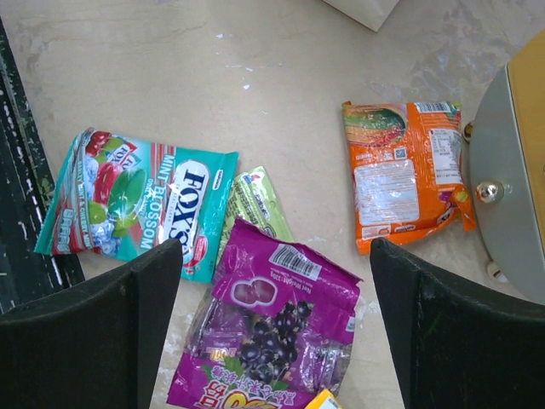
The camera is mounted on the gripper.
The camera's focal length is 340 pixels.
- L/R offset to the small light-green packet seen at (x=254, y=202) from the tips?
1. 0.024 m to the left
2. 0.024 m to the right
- 1
